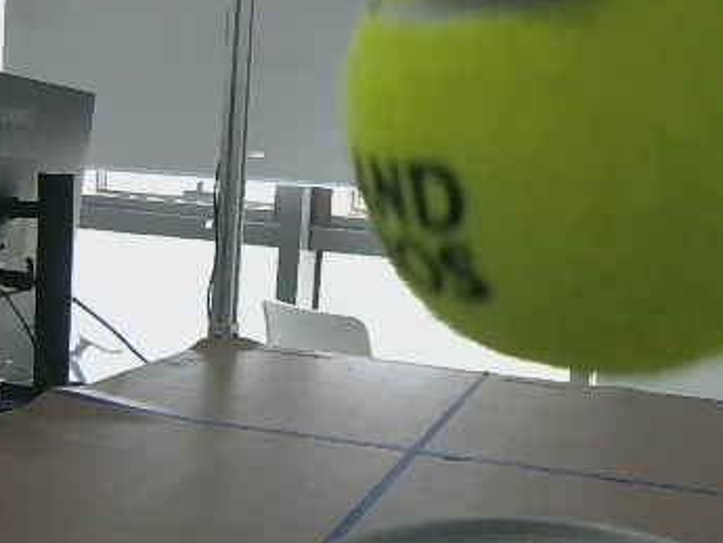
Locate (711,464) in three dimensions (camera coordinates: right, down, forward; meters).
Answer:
(0.348, 0.192, 0.953)

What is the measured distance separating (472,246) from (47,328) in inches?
44.28

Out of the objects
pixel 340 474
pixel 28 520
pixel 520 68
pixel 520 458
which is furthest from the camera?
pixel 520 458

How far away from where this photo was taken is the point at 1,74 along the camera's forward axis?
45.49 inches

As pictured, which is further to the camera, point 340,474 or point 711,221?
point 340,474

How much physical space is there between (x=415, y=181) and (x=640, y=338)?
0.033m

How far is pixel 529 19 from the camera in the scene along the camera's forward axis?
0.334 feet

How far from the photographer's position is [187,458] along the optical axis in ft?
2.911

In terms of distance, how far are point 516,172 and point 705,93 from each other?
0.022m

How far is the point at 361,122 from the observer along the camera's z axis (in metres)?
0.118

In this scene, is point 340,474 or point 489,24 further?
point 340,474

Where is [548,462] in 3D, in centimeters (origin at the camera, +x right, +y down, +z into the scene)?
(17.9, 18.3, 93.1)

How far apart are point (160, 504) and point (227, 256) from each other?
67.3cm

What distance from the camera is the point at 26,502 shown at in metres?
0.761

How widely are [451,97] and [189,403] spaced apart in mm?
988

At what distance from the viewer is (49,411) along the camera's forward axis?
1.005 m

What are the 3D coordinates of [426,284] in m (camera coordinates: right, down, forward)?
(0.008, 0.002, 0.122)

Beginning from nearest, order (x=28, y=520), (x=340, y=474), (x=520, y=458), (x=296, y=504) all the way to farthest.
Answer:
(x=28, y=520) < (x=296, y=504) < (x=340, y=474) < (x=520, y=458)

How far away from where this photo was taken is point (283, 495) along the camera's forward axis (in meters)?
0.803

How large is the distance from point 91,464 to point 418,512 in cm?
28.3

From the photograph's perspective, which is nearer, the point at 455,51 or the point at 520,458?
the point at 455,51

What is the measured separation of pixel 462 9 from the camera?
10.5 centimetres

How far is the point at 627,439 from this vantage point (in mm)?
1021
